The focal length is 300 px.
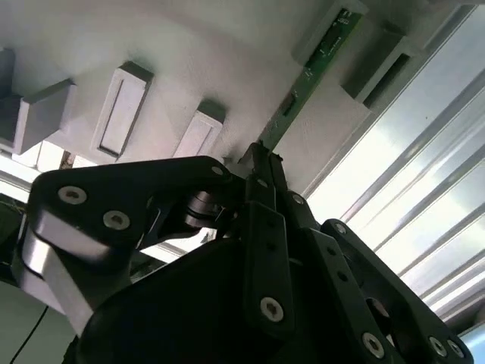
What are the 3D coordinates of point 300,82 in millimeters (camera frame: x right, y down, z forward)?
(32, -53, 164)

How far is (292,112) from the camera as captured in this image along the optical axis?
0.160m

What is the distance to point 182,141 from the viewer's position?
0.594 ft

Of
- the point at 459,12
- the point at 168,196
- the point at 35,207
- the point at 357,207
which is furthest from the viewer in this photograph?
the point at 357,207

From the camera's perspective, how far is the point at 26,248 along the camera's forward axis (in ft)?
0.248

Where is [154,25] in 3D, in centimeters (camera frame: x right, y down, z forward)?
(-4.6, -8.1, 15.7)

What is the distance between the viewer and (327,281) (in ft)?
0.268

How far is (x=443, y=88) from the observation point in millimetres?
176

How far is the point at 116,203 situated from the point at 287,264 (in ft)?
0.160

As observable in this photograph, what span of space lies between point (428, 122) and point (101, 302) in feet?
0.664

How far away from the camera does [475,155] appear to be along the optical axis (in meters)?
0.198

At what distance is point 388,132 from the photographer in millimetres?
191

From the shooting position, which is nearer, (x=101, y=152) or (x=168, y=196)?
(x=168, y=196)

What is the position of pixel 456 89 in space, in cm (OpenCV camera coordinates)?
(12.7, -5.3, 17.6)

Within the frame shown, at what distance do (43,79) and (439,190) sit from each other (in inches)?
10.59

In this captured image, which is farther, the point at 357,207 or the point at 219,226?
the point at 357,207

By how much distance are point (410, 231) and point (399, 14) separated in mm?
158

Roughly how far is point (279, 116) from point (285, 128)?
1.4cm

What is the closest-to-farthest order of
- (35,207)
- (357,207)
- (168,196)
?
1. (35,207)
2. (168,196)
3. (357,207)

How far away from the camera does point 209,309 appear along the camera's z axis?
2.64 inches

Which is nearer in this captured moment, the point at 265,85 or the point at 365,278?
the point at 365,278

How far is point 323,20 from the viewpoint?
0.439 feet
